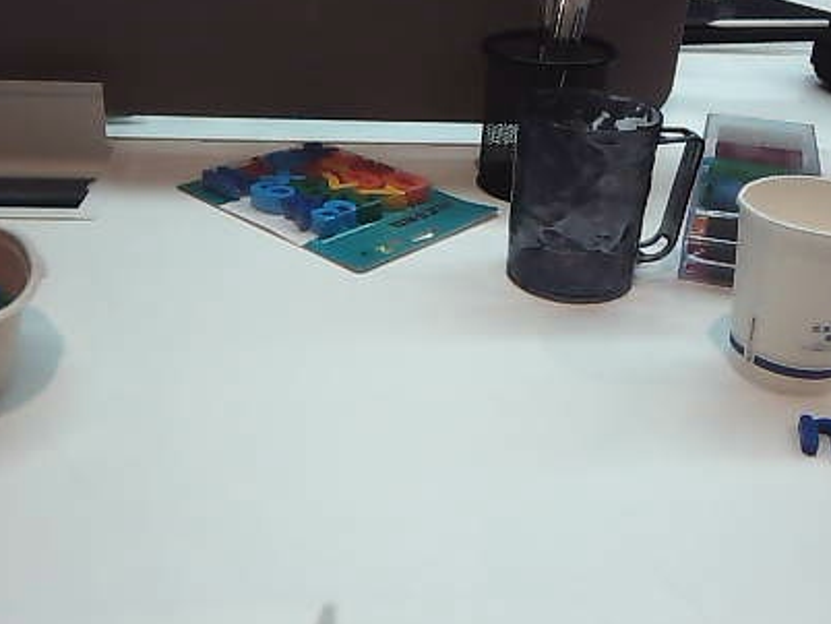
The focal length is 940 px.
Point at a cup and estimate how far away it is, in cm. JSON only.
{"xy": [590, 145], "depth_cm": 47.2}
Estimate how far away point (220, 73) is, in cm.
68.6
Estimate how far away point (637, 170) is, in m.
0.486
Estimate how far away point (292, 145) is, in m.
0.719
